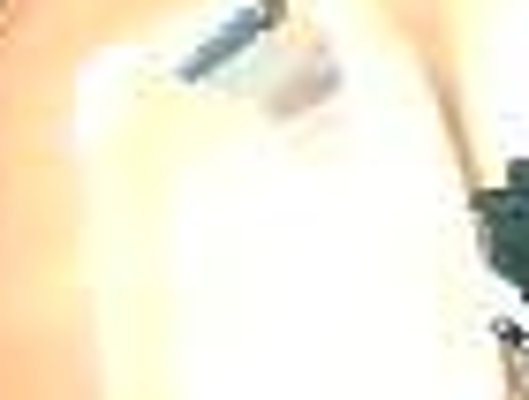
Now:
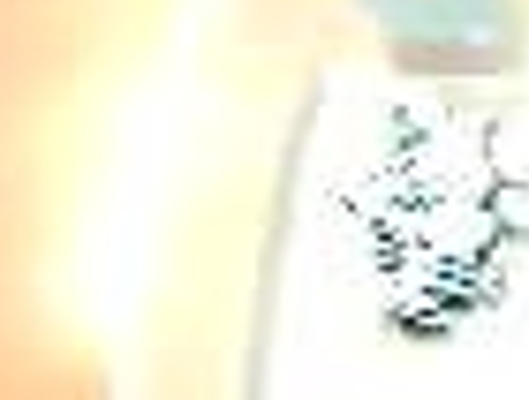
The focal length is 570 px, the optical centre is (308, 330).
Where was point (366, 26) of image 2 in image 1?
[227, 103]
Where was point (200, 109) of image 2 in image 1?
[125, 207]
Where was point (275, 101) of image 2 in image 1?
[191, 182]
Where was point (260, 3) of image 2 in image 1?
[148, 121]
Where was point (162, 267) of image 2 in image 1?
[127, 318]
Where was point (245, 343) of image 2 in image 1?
[223, 362]
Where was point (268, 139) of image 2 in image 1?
[194, 210]
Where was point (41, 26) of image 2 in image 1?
[52, 194]
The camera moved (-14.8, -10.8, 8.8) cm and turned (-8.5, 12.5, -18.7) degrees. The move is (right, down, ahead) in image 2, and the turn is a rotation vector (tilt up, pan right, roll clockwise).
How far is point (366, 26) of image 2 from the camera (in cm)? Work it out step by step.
Match in image 1: (227, 103)
Lens distortion: too large to triangulate
Estimated depth ≈ 40.5 cm
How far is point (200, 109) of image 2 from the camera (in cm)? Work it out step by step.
Match in image 1: (125, 207)
Lens distortion: too large to triangulate
Estimated depth ≈ 36.4 cm
